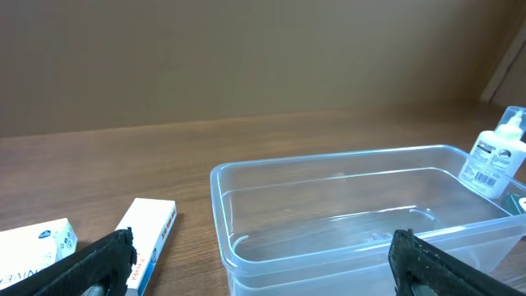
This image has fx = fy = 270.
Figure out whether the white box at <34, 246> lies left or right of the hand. left
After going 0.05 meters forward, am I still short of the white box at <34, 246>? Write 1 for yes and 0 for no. 1
